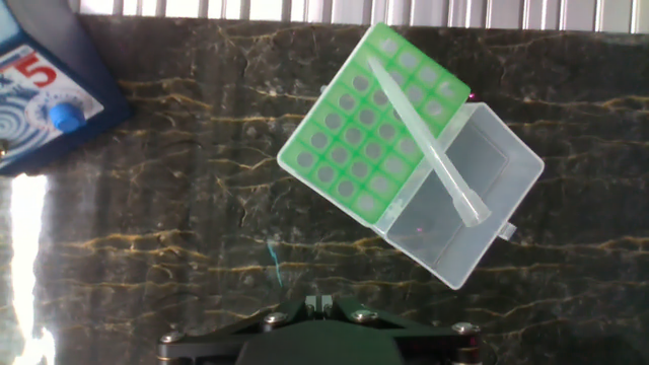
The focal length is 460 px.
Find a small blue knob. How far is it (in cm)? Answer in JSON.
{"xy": [66, 117], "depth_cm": 35.8}
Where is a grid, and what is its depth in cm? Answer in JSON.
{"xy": [352, 152], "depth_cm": 32.5}
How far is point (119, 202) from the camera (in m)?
0.439
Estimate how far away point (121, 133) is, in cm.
43.8
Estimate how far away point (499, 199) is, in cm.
44.7
